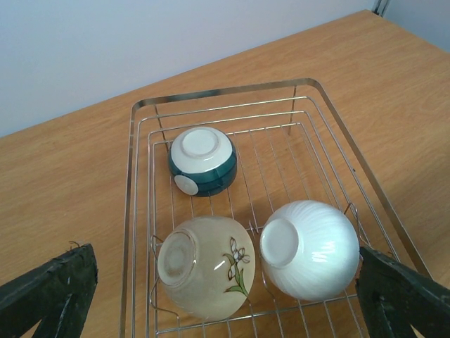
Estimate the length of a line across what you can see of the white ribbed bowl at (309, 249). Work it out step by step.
True size ≈ 10.5 cm
Edges: (309, 200), (309, 301)
Size in pixels = 301 − 200 = 101 px
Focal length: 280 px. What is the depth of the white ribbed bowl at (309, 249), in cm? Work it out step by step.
Depth = focal length × true size / size in pixels = 280 × 10.5 / 101 = 29.1 cm
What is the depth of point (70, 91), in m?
0.560
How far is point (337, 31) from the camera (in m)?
0.735
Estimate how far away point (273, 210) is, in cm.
43.8
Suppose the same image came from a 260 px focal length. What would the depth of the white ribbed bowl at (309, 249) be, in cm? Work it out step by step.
Depth = focal length × true size / size in pixels = 260 × 10.5 / 101 = 27.0 cm
